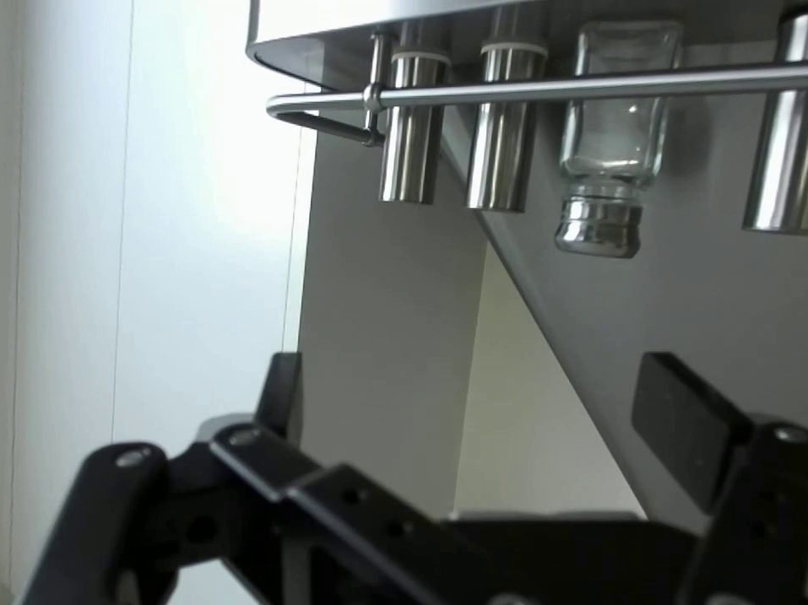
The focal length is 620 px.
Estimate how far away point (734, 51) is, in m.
0.275
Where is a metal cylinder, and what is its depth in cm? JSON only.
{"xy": [801, 180], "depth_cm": 23.0}
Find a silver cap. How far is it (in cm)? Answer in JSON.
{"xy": [599, 226], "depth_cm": 26.4}
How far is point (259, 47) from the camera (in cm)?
35.8
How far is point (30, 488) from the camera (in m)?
0.945
